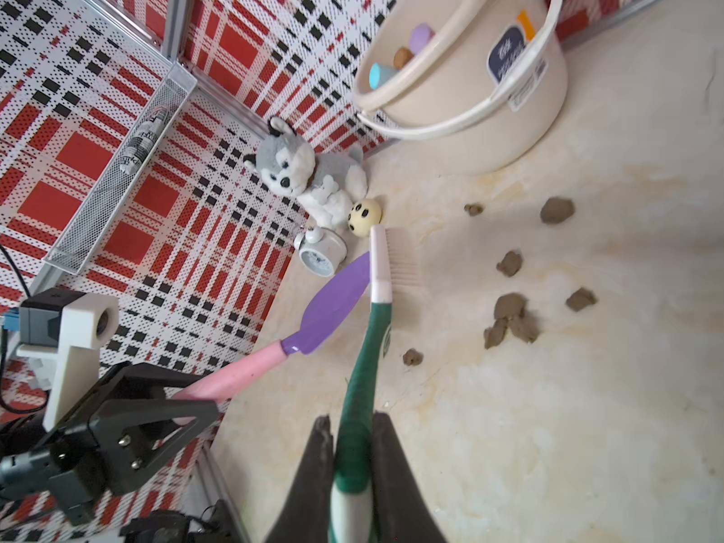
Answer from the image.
Operator: Farther one, the white-headed brush at (x=383, y=264) or the spot at (x=169, y=408)?
Robot: The spot at (x=169, y=408)
Operator: Which is nearer in depth, the spot at (x=686, y=467) or the spot at (x=504, y=410)?
Robot: The spot at (x=686, y=467)
Operator: From the camera's point of view, is the spot at (x=645, y=172) more than 10 centimetres away? Yes or no?
Robot: Yes
Operator: Is the spot at (x=594, y=377) less than 10 centimetres from the camera? Yes or no?
Robot: No
Operator: is the spot at (x=480, y=205) closer than 57 centimetres to the camera
Yes or no?
Robot: Yes
Operator: From the camera, how far is the spot at (x=147, y=136)? Round it. Spell it out.
Robot: Fifty-nine centimetres
